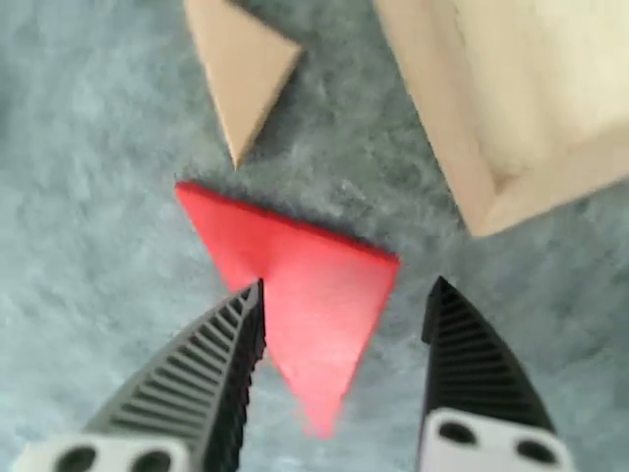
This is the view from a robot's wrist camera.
How much distance lies between the red triangle located at <306, 296> and the tan triangle located at <241, 64>, point to point?
[A] 0.070 metres
[B] 0.039 metres
A
Depth-wise, how much farther is the red triangle located at <306, 296> than the tan triangle located at <241, 64>?
[A] 0.013 metres
[B] 0.027 metres
B
distance from the spot at <194, 332> to the spot at <287, 391>?
[A] 0.152 metres
[B] 0.072 metres
[C] 0.319 metres
[D] 0.034 metres
B
